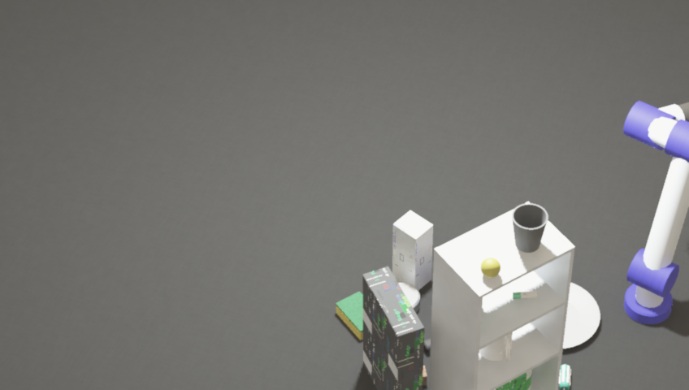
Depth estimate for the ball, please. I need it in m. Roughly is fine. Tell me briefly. I'd say 3.5 m.
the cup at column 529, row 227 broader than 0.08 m nope
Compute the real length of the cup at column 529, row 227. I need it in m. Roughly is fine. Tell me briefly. 0.1 m.
